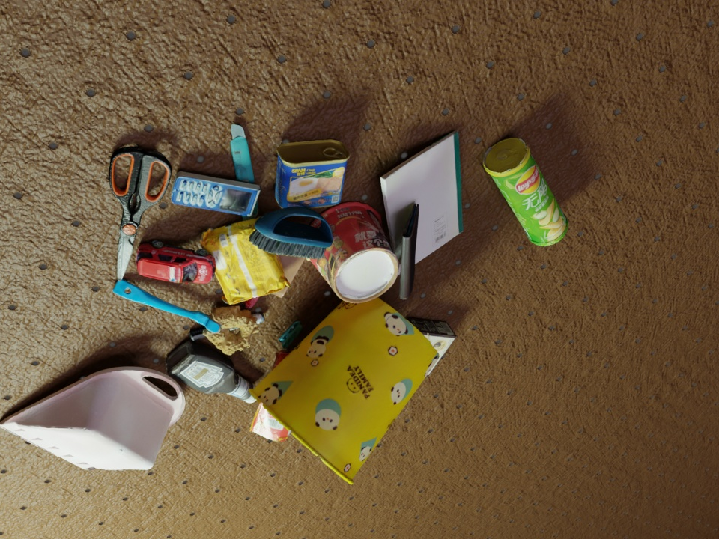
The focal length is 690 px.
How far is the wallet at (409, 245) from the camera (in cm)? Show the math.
Edge pixels: (412, 204), (406, 299)
Real size across the view ~ 14.9 cm
Size in the image = sqrt((412 - 406)**2 + (299 - 204)**2) = 95 px
Depth = focal length * real size / size in the image = 690 * 14.9 / 95 = 108.2 cm
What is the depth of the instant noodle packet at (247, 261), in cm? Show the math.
Edge pixels: (230, 224), (258, 297)
Real size across the view ~ 12.0 cm
Size in the image = sqrt((258 - 230)**2 + (297 - 224)**2) = 78 px
Depth = focal length * real size / size in the image = 690 * 12.0 / 78 = 106.2 cm
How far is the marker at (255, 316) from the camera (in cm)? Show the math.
Edge pixels: (189, 334), (264, 315)
Real size across the view ~ 13.2 cm
Size in the image = sqrt((264 - 189)**2 + (334 - 315)**2) = 77 px
Depth = focal length * real size / size in the image = 690 * 13.2 / 77 = 118.3 cm
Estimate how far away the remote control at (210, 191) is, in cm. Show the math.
Edge pixels: (172, 187), (257, 201)
Real size across the view ~ 12.4 cm
Size in the image = sqrt((257 - 172)**2 + (201 - 187)**2) = 86 px
Depth = focal length * real size / size in the image = 690 * 12.4 / 86 = 99.5 cm
